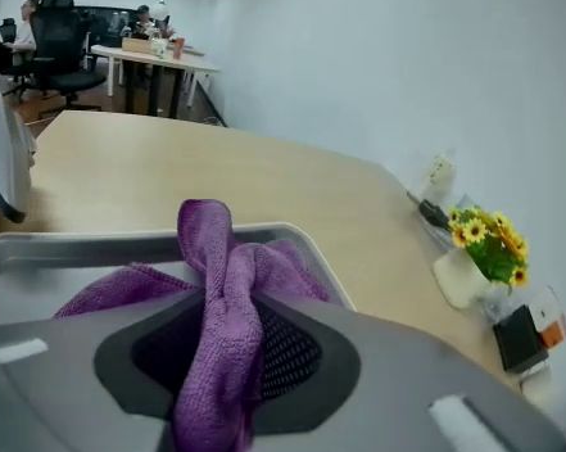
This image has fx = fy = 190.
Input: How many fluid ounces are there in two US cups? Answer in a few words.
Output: 16 fluid ounces
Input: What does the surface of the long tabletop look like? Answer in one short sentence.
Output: It is smooth and has a pale wood look.
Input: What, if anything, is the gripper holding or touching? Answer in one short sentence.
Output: It is holding a purple cloth.
Input: Would you say the point at (x=145, y=55) or the cloth at (x=222, y=256) is farther from the camera? Answer in a sentence.
Output: Measured from the camera, the farther of the point at (x=145, y=55) and the cloth at (x=222, y=256) is the point at (x=145, y=55).
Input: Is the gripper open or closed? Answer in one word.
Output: Closed
